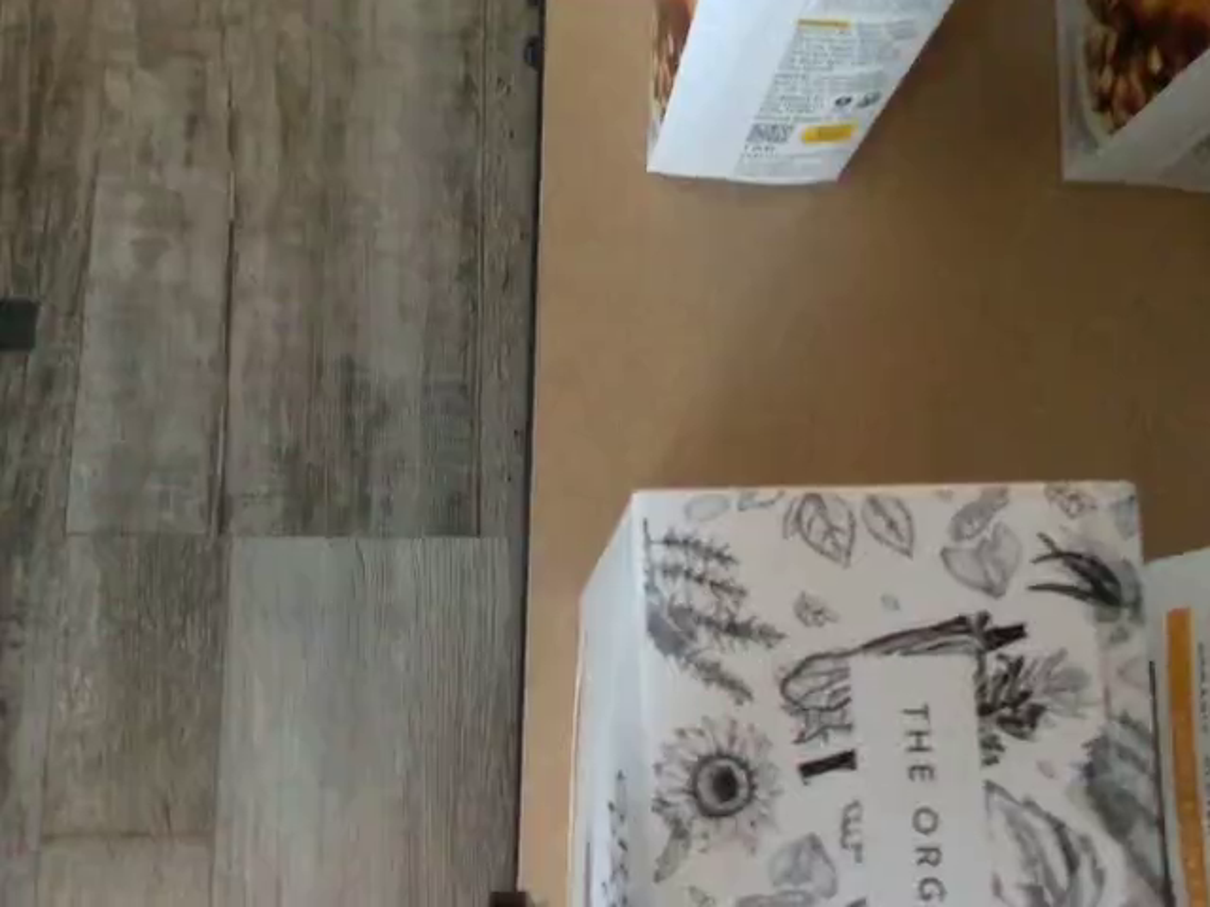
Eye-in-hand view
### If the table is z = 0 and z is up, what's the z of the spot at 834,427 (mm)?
0 mm

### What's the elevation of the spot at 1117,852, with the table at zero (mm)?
188 mm

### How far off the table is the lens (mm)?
320 mm

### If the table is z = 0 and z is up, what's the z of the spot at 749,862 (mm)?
186 mm

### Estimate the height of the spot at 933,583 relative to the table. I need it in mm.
185 mm

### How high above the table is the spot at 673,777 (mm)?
184 mm

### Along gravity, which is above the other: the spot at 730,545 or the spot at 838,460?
the spot at 730,545

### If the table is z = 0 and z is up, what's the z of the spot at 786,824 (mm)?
186 mm

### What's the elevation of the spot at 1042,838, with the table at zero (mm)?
188 mm

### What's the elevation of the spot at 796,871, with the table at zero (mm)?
186 mm

